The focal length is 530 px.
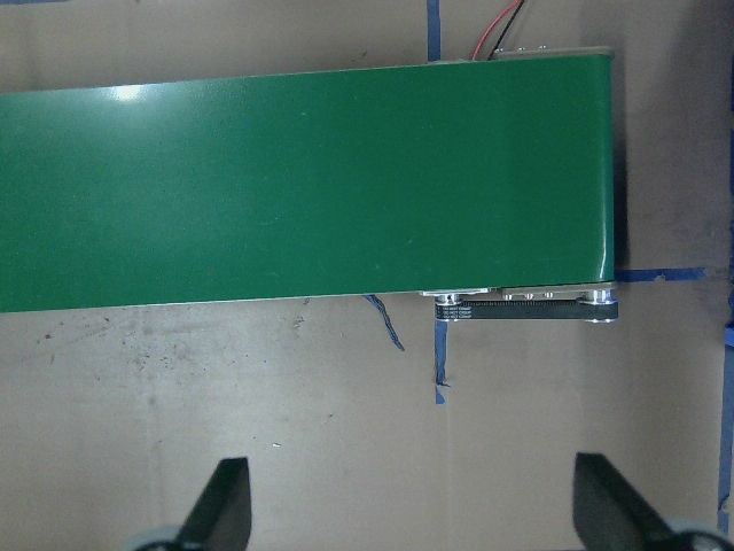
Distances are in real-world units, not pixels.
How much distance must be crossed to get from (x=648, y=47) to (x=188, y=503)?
0.534 metres

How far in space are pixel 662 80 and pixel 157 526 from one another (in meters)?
0.560

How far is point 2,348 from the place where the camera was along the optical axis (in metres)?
0.452

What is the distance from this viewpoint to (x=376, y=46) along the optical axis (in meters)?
0.421

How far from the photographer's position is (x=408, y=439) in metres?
0.453

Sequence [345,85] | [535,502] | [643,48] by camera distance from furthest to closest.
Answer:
[535,502] → [643,48] → [345,85]

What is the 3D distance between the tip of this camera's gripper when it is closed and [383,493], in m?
0.325

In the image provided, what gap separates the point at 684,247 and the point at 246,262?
0.346 meters

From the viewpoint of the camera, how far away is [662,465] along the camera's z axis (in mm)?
449

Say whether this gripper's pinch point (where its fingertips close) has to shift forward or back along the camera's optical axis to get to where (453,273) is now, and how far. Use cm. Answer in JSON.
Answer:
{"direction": "forward", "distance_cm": 20.3}

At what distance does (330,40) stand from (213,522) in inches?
15.31

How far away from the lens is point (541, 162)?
1.170 ft

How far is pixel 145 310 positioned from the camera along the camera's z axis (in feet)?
1.463

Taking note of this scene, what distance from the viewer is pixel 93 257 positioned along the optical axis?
1.208 ft

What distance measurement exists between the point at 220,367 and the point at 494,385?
23.1 centimetres

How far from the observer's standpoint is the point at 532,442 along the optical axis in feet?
1.478

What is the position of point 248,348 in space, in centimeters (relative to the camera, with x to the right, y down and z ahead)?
(-10.2, 6.1, 44.8)

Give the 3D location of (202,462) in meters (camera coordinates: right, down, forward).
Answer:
(-0.144, 0.160, 0.459)

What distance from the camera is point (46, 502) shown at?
466 millimetres

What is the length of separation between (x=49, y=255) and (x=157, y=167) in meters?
0.098

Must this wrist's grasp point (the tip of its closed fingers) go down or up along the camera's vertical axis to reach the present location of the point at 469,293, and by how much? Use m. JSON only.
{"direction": "up", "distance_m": 0.045}

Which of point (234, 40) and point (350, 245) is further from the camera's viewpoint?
point (234, 40)

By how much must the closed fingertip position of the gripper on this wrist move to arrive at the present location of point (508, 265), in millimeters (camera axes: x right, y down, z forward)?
(83, -64, 202)

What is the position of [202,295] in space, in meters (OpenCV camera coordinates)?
(-0.115, 0.014, 0.369)

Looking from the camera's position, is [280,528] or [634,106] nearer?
[634,106]

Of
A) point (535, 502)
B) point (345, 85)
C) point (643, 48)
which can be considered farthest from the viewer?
point (535, 502)
